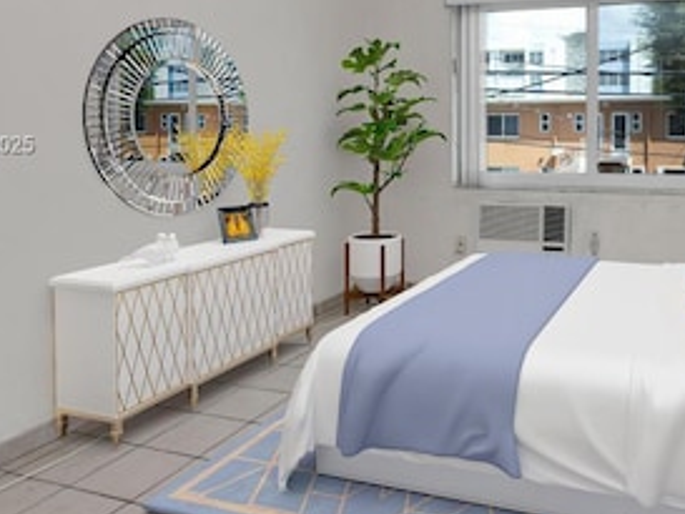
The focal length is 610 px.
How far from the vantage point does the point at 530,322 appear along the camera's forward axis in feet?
7.02

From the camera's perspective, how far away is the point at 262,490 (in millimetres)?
2412

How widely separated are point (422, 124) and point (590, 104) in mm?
1227

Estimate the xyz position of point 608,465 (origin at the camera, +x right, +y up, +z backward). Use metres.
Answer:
(0.77, -0.60, -1.74)

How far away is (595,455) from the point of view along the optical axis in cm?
175

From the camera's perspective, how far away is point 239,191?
3.77m

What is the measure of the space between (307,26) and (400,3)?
2.63 ft

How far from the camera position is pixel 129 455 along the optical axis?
285 cm

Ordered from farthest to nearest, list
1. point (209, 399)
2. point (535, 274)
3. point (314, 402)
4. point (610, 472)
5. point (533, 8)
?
point (533, 8), point (209, 399), point (535, 274), point (314, 402), point (610, 472)

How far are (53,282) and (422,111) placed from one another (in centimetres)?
253

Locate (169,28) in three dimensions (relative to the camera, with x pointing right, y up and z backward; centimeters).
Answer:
(-81, 114, -320)

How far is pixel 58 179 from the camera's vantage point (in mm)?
2935

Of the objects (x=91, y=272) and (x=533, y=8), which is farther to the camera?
(x=533, y=8)

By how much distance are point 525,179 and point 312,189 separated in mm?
1497

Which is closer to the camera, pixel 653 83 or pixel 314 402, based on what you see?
pixel 314 402

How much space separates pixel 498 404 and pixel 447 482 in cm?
41

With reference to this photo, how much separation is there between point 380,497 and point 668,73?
10.3 ft

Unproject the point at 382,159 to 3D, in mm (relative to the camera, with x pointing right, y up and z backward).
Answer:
(299, 687, -4287)

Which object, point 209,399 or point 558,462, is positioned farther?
point 209,399

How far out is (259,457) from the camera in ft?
8.70

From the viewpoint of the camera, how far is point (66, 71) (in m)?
2.87

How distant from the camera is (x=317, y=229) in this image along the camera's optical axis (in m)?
4.43

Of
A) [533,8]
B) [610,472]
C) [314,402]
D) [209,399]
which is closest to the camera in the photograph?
[610,472]
